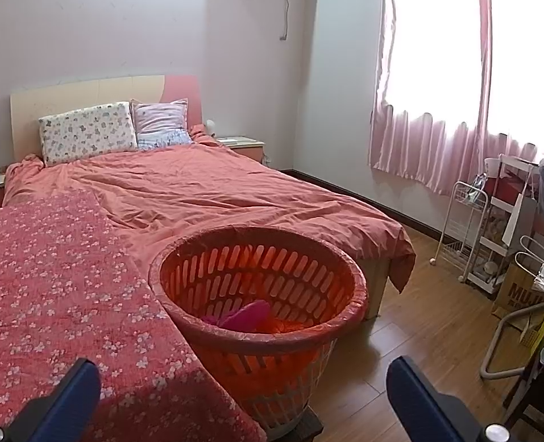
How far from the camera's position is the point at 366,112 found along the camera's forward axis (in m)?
2.814

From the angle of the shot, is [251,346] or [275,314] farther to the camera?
[275,314]

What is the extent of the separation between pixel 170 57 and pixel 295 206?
1920 millimetres

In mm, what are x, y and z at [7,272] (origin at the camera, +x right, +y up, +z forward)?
(-348, -57, 363)

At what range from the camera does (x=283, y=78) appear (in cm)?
324.9

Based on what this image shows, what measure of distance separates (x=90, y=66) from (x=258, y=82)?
152.9 cm

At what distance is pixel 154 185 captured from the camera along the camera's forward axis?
5.284 ft

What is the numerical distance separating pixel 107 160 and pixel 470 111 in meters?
2.419

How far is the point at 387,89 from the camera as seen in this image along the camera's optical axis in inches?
101.52

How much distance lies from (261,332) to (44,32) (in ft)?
8.547

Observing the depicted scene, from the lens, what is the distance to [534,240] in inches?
56.37

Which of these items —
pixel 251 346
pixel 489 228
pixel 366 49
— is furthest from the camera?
pixel 366 49

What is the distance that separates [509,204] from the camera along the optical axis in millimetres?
1586

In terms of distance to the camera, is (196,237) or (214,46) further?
(214,46)

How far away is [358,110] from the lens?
2883 millimetres

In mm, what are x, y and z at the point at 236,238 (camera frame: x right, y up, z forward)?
(-57, -27, 559)

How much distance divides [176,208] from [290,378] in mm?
1048

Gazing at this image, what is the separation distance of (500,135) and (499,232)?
658mm

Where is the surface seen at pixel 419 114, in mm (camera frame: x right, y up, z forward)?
(1118, 826, 2402)

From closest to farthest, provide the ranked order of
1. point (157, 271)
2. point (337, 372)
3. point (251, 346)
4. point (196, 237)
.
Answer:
point (251, 346)
point (157, 271)
point (196, 237)
point (337, 372)

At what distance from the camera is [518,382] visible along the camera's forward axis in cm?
98.3

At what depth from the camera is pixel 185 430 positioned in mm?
278

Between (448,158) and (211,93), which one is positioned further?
(211,93)
